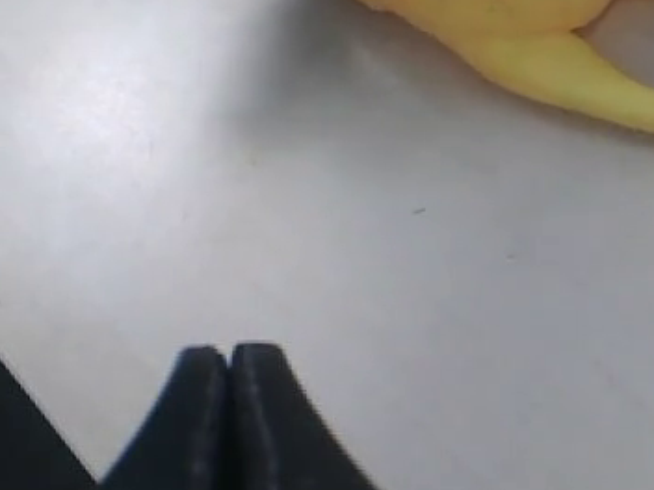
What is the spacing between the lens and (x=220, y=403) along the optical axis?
0.099 m

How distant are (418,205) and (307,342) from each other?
7.2 cm

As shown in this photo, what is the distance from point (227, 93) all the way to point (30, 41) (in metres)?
0.133

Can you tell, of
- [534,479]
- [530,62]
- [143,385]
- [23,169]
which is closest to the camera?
[534,479]

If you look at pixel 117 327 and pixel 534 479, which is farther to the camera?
pixel 117 327

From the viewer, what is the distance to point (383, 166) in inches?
15.30

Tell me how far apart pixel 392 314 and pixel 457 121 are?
88mm

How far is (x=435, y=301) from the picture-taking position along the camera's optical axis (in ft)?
1.177

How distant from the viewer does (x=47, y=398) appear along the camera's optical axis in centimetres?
38.9

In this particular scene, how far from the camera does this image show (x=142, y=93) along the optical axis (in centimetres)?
44.4

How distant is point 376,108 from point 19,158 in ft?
0.605

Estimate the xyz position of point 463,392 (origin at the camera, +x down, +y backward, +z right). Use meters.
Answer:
(0.052, -0.342, 0.048)

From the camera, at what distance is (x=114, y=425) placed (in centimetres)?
37.5

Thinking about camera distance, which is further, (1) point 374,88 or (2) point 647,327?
(1) point 374,88

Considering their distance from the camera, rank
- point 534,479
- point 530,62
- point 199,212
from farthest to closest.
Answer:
point 199,212
point 530,62
point 534,479

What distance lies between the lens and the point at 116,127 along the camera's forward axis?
1.442 ft

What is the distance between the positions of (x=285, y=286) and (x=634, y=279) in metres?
0.131

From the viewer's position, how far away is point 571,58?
13.99 inches

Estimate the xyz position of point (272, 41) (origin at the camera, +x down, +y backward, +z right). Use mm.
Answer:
(-98, -433, -26)

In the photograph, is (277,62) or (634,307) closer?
(634,307)

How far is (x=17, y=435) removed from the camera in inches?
16.79

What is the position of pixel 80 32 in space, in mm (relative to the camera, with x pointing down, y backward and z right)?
(-114, -474, -132)

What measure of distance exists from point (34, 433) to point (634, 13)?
1.052 feet
